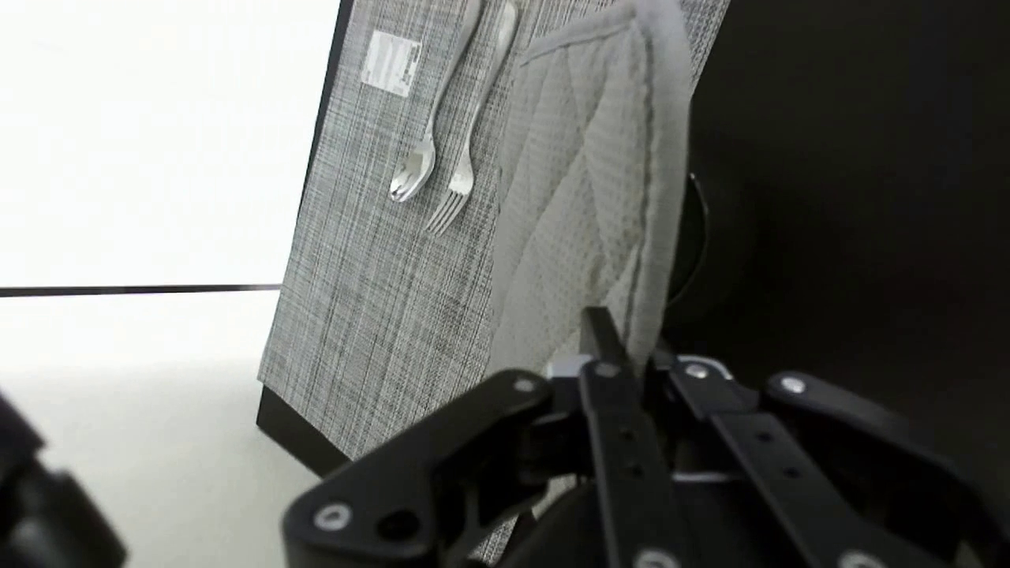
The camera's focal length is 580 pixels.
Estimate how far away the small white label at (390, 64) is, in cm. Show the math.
Real size ≈ 4.5 cm
Edges: (383, 89), (399, 37)
Size in the image = sqrt((399 - 383)^2 + (89 - 37)^2) = 54 px
Distance = focal length * real size / size in the image = 580 * 4.5 / 54 = 48.3 cm
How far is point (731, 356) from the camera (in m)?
0.349
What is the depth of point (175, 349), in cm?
74.1
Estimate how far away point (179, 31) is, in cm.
72.8
